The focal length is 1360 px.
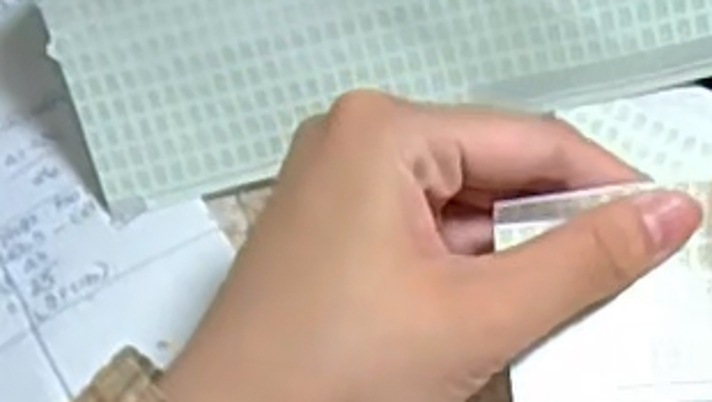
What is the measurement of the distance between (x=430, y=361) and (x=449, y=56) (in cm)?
12.4

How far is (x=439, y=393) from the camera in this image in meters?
0.27

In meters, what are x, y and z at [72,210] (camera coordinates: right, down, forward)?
(-0.081, 0.002, 0.395)

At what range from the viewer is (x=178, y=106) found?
0.38m

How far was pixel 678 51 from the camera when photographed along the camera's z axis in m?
0.36

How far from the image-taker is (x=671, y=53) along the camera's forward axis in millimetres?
362

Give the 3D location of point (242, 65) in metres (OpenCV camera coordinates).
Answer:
(-0.031, -0.037, 0.374)

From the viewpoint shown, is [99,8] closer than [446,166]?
No

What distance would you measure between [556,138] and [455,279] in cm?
4.4

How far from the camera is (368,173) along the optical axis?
0.28 metres

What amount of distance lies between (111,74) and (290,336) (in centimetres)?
14.0

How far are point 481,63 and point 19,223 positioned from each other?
14.1 cm

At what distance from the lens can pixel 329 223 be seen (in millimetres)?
270

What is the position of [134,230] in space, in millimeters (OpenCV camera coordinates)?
(-62, 8, 386)

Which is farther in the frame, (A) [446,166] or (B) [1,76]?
(B) [1,76]

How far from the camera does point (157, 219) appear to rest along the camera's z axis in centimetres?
38.6

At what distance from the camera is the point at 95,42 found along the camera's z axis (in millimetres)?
372

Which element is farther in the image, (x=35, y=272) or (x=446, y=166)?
(x=35, y=272)

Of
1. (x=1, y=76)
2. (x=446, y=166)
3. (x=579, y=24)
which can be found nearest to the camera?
(x=446, y=166)

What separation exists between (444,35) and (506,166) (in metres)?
0.09

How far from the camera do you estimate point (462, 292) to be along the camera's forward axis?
0.880 feet

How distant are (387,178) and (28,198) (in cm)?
15.8

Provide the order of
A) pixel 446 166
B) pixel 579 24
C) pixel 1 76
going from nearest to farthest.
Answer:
1. pixel 446 166
2. pixel 579 24
3. pixel 1 76
